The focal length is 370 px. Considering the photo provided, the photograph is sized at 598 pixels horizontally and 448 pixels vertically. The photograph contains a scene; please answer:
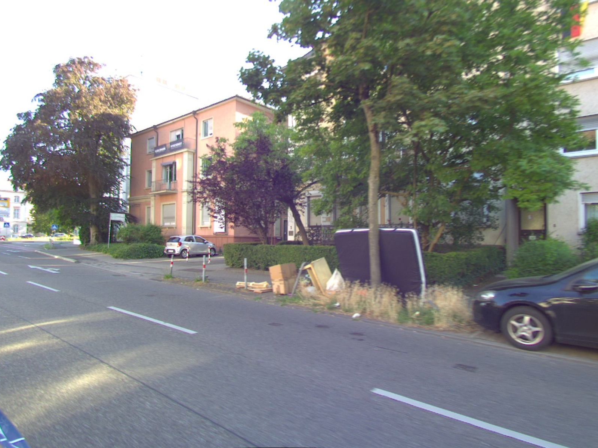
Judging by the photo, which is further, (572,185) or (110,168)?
(110,168)

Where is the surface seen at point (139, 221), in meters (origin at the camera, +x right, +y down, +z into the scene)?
(-15.51, -0.26, 35.72)

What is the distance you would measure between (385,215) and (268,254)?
6811mm

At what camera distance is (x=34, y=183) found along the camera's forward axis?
28.6m

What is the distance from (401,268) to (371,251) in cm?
70

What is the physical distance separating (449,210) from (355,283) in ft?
12.1

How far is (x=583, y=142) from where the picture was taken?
8656 mm

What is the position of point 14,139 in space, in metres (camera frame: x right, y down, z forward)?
(-23.81, -6.92, 30.15)

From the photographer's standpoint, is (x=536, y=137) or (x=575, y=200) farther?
(x=575, y=200)

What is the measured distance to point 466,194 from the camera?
9.76 m

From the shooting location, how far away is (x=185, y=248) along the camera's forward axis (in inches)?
939

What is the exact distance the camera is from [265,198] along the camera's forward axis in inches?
547

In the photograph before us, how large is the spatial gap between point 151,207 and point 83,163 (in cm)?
641

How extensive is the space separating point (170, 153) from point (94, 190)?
920cm

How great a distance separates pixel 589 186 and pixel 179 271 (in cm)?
1425

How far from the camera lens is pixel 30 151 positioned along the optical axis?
90.6 ft

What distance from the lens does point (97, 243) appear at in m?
34.4

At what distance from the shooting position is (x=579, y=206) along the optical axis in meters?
14.0

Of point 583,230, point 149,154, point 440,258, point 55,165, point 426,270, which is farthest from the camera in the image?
point 149,154

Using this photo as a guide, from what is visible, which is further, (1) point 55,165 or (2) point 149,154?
(2) point 149,154

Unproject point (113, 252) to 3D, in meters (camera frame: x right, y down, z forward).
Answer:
(-13.11, 1.94, 25.75)

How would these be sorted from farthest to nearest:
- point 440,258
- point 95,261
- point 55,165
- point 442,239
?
point 55,165
point 95,261
point 442,239
point 440,258

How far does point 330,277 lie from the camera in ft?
30.9
